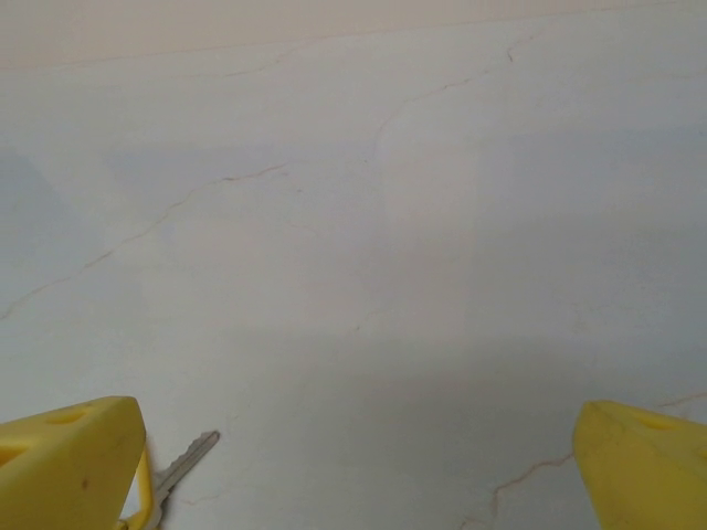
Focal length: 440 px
From the viewpoint of this photo, the silvery metal key is 182 millimetres away.
The lateral and vertical move bringing the gripper in line with the silvery metal key is 80 millimetres to the left and 91 millimetres down.
